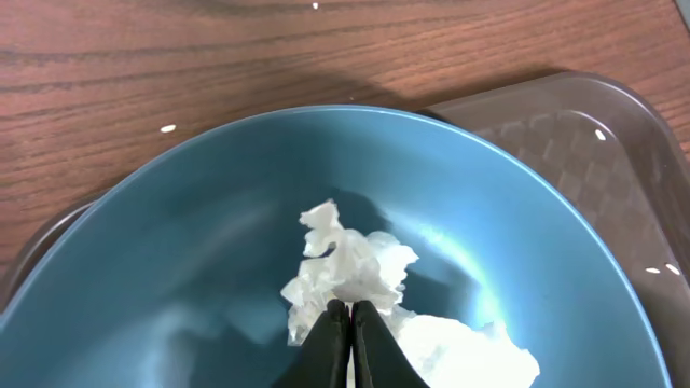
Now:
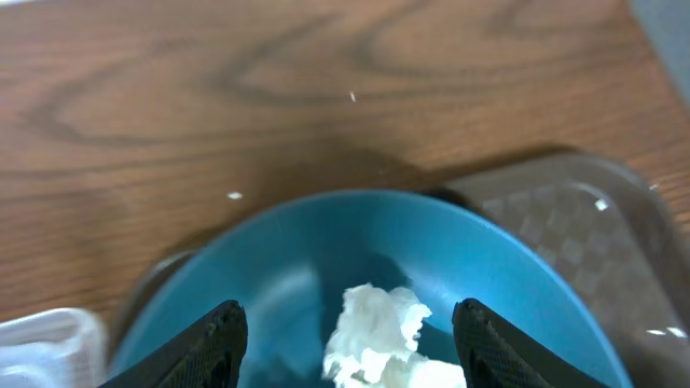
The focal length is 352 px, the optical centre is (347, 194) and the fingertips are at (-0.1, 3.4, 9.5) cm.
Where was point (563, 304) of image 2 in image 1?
[577, 233]
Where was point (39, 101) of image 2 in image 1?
out of view
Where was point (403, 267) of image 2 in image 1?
[380, 207]
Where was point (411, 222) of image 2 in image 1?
[388, 148]
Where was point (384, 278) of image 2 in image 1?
[356, 222]
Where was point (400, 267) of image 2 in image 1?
[376, 207]
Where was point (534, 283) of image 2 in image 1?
[543, 210]
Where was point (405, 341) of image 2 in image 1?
[390, 293]
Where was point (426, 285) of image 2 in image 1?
[409, 226]
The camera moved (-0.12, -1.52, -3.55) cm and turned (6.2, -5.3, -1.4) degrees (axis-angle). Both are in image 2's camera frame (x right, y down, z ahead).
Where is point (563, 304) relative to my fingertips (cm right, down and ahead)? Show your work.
Match in image 1: (577, 233)
Lens distortion: small
Corrected for the turn = (577, 233) rotated by (-6.2, 5.3, 1.4) degrees = (630, 283)
Parallax in x = 630 - 563 = 67 px
Pixels from centre = 630 - 347 = 283 px
Depth = (focal length * move right - pixels from centre * move ahead) / parallax = (352 * (-0.12) - 283 * (-3.55)) / 67 = (-42.24 - (-1004.65)) / 67 = 962.41 / 67 = 14.4 cm
Right of the camera = (x - centre x) * depth / focal length = (563 - 347) * 14.4 / 352 = 8.8 cm
Down from the camera = (y - centre y) * depth / focal length = (304 - 194) * 14.4 / 352 = 4.5 cm
Offset = (right, down, depth) - fingertips = (8.8, 4.5, 14.4) - (-0.1, 3.4, 9.5) = (8.9, 1.1, 4.9) cm
If I closed now, would that point be between the fingertips? no
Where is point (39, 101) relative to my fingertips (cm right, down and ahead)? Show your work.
Match in image 1: out of view, so can't triangulate
Estimated depth ~ 21.8 cm
Right of the camera ~ -19.4 cm
Down from the camera ~ -5.8 cm
Offset = (right, down, depth) - fingertips = (-19.4, -5.8, 21.8) - (-0.1, 3.4, 9.5) = (-19.3, -9.2, 12.3) cm
If I closed now, would that point be between the fingertips? no
